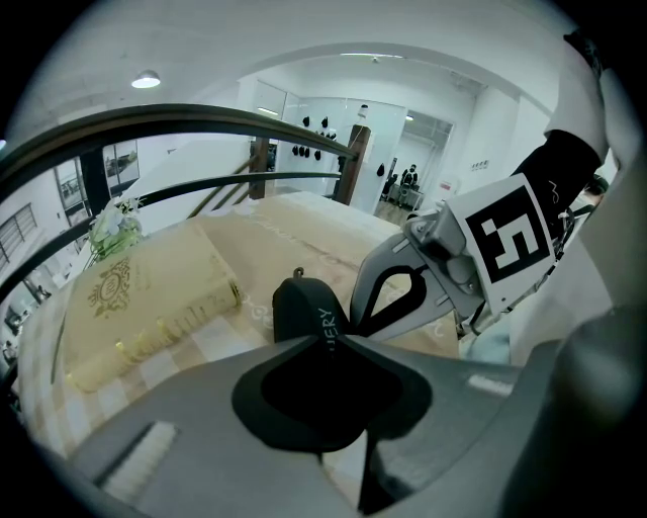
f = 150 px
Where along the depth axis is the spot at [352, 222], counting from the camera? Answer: Approximately 0.453 m.
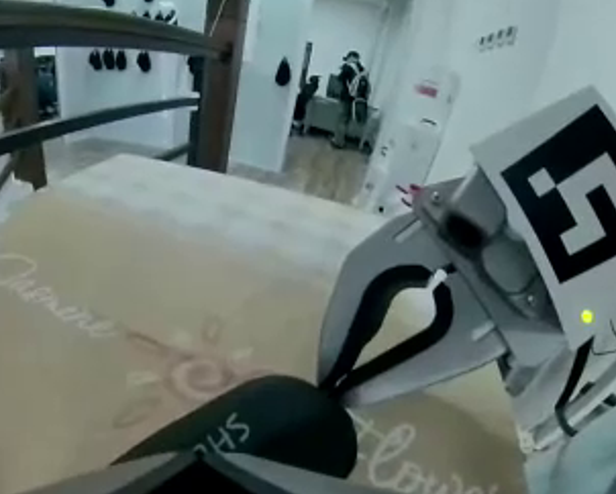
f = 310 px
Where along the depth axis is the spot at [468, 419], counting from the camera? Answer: Approximately 0.215 m.
